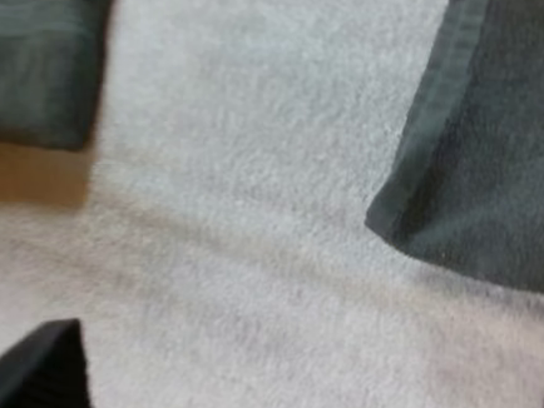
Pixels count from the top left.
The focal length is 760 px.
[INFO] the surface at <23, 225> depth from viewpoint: 21 in
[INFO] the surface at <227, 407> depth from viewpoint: 16 in
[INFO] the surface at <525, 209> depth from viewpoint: 13 in
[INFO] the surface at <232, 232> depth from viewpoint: 17 in
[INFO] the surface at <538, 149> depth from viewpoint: 13 in
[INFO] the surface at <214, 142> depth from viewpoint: 18 in
